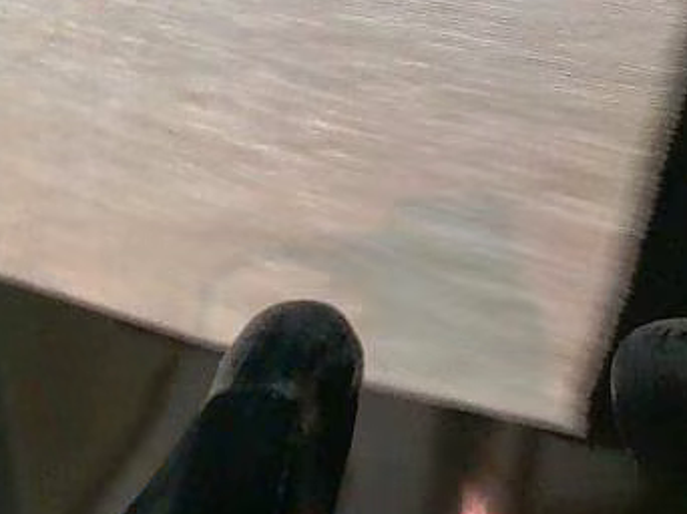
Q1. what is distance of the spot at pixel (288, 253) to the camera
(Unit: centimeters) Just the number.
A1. 28.0

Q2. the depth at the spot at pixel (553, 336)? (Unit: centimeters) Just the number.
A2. 25.6

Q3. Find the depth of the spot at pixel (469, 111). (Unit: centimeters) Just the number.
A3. 24.0

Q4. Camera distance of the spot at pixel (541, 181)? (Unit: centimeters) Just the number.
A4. 24.1

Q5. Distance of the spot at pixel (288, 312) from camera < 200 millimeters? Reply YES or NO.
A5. YES

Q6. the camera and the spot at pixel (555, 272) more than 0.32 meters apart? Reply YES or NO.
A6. NO

